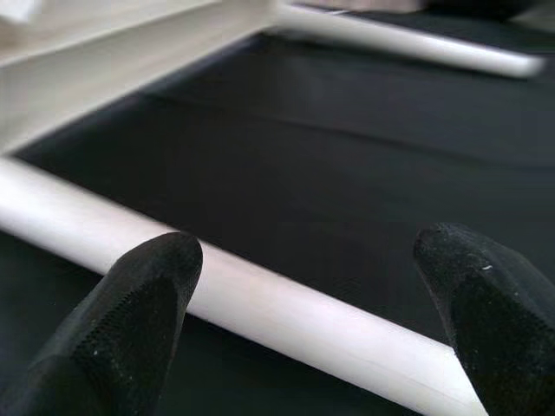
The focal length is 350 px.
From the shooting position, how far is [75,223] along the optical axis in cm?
15.7

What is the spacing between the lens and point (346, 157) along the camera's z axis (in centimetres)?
29.9

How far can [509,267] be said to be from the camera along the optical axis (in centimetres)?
7.0

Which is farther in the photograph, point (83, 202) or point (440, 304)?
point (83, 202)

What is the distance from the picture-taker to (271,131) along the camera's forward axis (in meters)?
0.325

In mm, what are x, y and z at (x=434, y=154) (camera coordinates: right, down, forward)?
(134, -47, 311)

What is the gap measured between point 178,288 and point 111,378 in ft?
0.087

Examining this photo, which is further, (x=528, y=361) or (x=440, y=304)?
(x=440, y=304)

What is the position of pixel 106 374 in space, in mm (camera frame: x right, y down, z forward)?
(-30, 28, 60)

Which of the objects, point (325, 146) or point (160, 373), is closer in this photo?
point (160, 373)

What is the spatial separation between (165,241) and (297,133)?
25.4 centimetres

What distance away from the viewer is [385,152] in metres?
0.310

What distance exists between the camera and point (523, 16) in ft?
2.697

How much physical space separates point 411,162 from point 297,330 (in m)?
0.210

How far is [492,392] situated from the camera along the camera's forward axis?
0.228 feet

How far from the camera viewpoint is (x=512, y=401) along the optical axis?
65 millimetres

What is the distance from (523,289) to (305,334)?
0.281ft

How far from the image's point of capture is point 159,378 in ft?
0.243

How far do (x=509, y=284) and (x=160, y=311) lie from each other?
0.069 metres

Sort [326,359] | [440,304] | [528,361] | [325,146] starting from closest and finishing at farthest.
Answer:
[528,361], [440,304], [326,359], [325,146]

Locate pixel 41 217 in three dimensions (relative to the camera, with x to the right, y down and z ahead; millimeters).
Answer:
(-109, 4, 161)

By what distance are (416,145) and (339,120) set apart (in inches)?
3.07

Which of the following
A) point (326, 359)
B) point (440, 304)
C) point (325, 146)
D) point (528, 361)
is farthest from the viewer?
point (325, 146)
